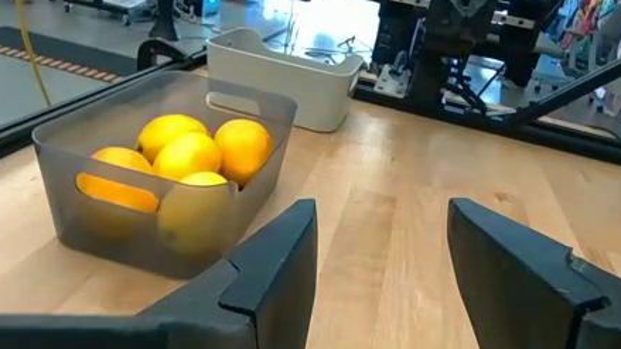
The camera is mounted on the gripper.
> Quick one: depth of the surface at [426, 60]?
Roughly 69cm
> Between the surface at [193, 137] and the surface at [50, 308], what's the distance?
Roughly 16cm
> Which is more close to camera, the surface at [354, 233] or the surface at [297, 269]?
The surface at [297, 269]
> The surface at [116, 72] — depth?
Roughly 305cm
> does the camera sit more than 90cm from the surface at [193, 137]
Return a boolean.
False
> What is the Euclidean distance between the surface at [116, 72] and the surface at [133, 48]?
Roughly 60cm
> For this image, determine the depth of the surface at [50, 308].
Roughly 29cm
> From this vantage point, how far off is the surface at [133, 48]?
Roughly 356cm
